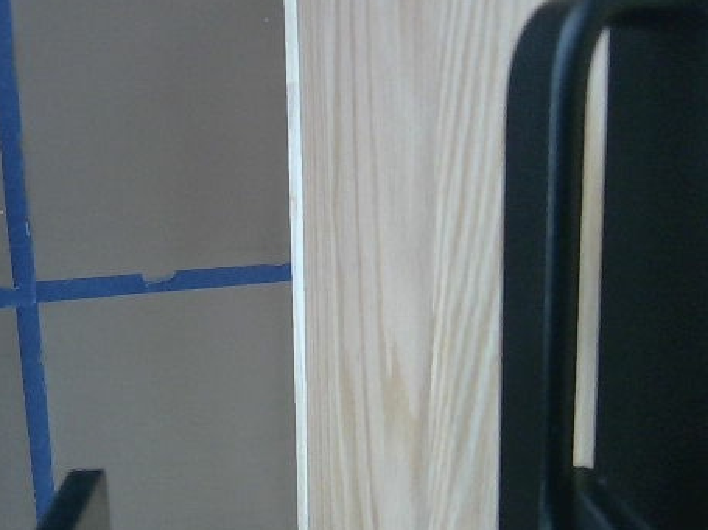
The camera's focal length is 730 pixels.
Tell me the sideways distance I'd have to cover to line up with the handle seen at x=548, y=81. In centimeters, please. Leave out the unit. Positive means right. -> 3.6
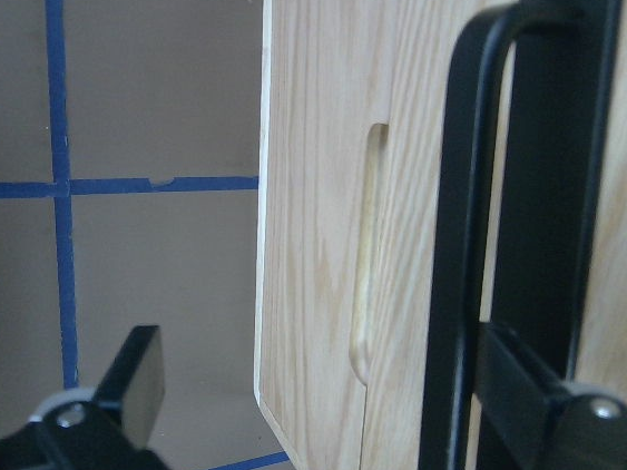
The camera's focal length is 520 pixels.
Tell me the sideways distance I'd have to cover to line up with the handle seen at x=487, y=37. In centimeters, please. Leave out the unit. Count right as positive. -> 3.9
